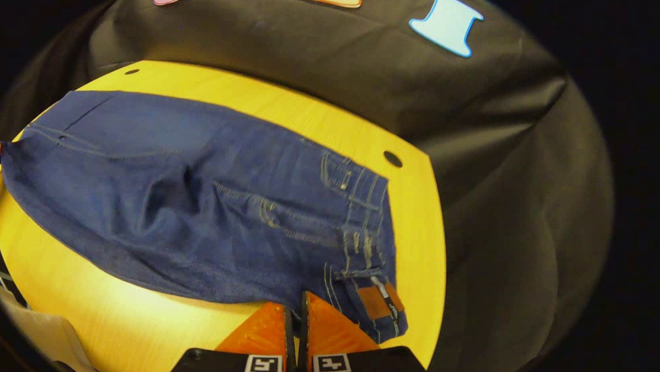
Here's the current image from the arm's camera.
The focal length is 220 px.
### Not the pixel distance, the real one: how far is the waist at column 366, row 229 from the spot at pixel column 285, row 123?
I get 0.262 m.

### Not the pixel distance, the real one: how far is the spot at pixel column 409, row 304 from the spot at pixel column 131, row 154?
I get 0.469 m.

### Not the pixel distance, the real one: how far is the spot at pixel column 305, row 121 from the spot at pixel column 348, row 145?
I get 0.101 m.

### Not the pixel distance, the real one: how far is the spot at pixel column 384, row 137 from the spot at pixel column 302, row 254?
I get 0.407 m.

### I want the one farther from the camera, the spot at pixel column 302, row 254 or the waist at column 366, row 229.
The waist at column 366, row 229 is the farther one.

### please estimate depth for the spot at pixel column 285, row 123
The depth is 0.386 m.

